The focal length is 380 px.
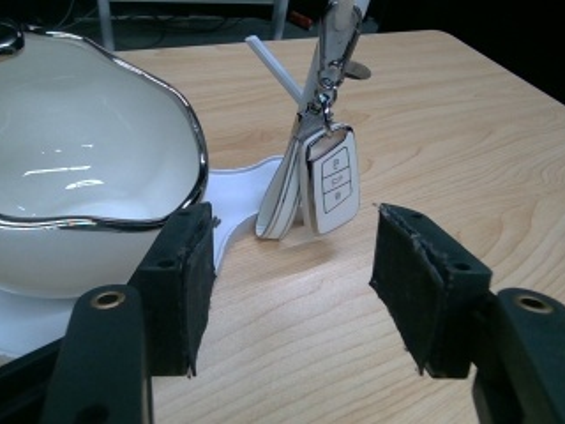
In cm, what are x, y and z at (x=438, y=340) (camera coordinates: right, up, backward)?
(3.0, -2.5, -7.7)

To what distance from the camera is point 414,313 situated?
0.278 feet

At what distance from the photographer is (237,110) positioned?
1.197 ft

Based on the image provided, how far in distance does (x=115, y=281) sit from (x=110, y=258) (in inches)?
0.68

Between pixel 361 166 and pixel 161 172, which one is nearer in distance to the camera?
pixel 161 172

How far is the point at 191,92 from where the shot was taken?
1.212ft

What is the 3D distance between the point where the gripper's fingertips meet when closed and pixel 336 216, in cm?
14.0

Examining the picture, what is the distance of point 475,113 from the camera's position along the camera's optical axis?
454 mm

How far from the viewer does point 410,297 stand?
0.09m

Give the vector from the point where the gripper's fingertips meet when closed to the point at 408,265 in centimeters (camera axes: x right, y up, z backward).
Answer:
(2.5, -0.5, 2.6)

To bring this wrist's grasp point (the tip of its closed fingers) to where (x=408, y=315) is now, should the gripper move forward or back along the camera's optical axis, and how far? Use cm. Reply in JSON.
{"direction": "back", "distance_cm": 2.6}

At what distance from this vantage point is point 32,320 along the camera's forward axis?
0.604 feet

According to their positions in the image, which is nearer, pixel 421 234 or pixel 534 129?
pixel 421 234

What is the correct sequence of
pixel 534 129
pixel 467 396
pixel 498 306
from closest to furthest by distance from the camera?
pixel 498 306 → pixel 467 396 → pixel 534 129

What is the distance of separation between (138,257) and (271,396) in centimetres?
10.2

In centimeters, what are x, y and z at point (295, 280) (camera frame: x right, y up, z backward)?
(0.8, -4.4, -25.0)

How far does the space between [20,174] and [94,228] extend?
0.10m

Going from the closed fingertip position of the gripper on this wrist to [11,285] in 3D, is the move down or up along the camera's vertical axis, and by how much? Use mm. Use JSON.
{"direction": "down", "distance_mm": 25}

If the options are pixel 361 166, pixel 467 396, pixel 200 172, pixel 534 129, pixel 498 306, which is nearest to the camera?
pixel 498 306

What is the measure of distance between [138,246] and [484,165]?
34.7 centimetres

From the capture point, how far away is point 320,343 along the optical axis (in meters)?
0.22

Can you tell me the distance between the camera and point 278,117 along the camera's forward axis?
371mm

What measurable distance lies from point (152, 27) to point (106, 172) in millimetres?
1877

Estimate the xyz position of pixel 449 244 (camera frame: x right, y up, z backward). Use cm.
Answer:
(3.5, -0.7, -8.3)

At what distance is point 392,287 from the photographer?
95 mm

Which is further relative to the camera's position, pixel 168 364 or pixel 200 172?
pixel 200 172

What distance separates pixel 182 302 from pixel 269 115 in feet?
1.04
